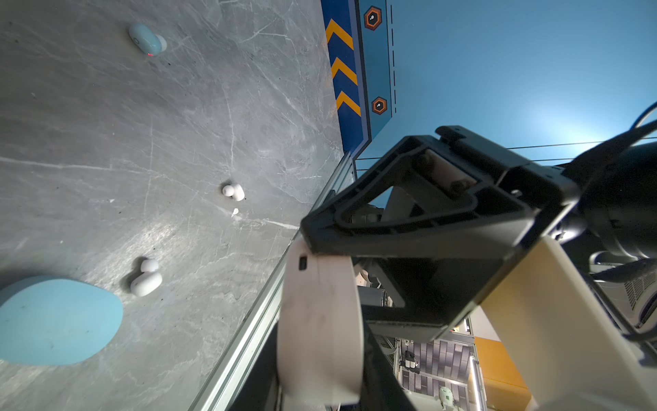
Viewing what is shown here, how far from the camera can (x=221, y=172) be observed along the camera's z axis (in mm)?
269

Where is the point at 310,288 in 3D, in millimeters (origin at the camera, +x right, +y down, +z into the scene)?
(-3, 26, 75)

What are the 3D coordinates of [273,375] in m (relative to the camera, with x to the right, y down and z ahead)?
(-0.014, 0.048, 0.068)

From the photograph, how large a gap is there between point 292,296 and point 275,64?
379 mm

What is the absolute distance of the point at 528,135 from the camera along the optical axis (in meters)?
0.598

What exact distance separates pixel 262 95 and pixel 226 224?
0.185m

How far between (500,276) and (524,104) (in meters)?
0.671

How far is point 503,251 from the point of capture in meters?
0.090

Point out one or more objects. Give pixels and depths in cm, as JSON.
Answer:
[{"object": "pale blue earbud", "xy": [148, 39], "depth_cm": 18.2}, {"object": "case", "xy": [320, 320], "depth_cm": 6.8}]

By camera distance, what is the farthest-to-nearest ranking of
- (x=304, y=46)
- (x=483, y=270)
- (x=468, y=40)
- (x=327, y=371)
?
1. (x=468, y=40)
2. (x=304, y=46)
3. (x=483, y=270)
4. (x=327, y=371)

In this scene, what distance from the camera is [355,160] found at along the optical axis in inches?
30.78

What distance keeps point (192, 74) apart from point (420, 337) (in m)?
0.285

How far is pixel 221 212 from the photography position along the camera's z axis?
0.269 m

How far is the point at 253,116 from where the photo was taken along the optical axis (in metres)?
0.320

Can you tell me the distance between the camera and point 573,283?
9.6cm

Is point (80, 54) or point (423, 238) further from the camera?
point (80, 54)

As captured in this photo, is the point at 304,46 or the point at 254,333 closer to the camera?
the point at 254,333

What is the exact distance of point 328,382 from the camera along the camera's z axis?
0.065m
